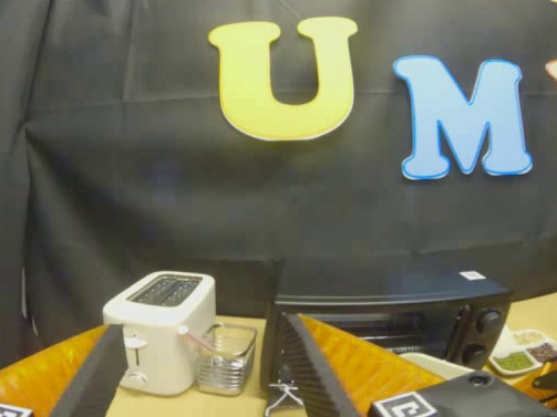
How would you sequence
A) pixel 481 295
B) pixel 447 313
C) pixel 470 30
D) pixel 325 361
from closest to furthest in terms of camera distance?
pixel 325 361, pixel 481 295, pixel 447 313, pixel 470 30

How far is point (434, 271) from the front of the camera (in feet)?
1.82

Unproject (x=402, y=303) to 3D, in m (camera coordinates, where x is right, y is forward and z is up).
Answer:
(0.172, 0.447, -0.147)

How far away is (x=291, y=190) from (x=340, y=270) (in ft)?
0.86

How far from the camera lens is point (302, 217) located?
2.568ft

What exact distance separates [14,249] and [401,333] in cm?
87.8

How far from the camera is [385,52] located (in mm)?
763

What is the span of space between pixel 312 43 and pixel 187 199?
0.52 meters

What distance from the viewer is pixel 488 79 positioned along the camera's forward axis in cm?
75.0

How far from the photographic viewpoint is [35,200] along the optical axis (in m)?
0.77

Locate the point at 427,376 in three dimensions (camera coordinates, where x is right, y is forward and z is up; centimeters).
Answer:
(5.4, 10.0, -6.4)

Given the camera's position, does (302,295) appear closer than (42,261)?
Yes

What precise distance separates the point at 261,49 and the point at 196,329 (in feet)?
2.30

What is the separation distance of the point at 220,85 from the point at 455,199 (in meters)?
0.63

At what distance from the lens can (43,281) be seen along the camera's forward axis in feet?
2.66

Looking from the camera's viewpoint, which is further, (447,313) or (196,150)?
(196,150)

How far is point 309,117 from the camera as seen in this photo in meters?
0.76

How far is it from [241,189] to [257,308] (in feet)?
1.04

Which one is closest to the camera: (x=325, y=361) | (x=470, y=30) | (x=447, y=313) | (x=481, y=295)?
(x=325, y=361)

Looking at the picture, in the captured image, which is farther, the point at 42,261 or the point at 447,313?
the point at 42,261

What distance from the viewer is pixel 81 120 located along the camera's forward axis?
770mm

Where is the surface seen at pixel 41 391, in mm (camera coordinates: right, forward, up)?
(-67, 79, -69)

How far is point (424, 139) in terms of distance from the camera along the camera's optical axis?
30.08 inches
